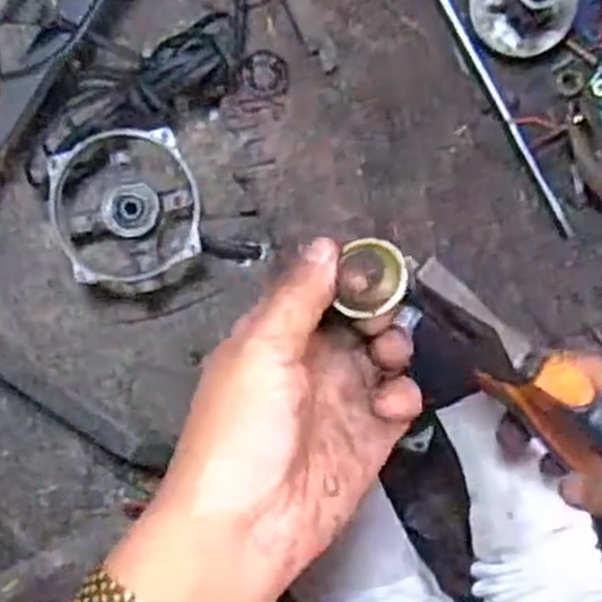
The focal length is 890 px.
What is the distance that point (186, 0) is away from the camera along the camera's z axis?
1.741 feet

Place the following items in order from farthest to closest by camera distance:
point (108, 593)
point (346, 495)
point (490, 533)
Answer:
point (490, 533), point (346, 495), point (108, 593)

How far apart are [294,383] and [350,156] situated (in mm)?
251

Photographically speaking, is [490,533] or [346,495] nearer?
[346,495]

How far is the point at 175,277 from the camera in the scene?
0.538m

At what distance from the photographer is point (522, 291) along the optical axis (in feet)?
1.720

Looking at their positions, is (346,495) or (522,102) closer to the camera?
(346,495)

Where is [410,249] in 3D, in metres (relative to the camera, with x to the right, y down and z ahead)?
(0.064, -0.030, 0.523)

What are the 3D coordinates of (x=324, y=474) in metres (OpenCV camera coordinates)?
(0.008, 0.061, 0.315)

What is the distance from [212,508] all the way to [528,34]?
1.112 feet

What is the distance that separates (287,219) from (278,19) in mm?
115

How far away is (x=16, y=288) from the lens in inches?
21.22

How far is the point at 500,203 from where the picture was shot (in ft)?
1.710

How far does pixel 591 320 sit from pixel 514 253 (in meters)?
0.058

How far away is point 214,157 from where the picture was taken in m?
0.533

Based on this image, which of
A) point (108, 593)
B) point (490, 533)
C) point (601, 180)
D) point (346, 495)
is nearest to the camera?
point (108, 593)

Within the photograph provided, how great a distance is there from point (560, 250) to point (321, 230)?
139mm

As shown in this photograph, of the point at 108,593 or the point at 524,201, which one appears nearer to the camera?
the point at 108,593

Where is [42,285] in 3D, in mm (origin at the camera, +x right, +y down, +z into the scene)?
(-158, -10, 541)

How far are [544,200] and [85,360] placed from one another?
0.290m

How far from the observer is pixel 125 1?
0.531 m

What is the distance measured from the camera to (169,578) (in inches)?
10.90

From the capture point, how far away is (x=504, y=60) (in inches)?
19.97
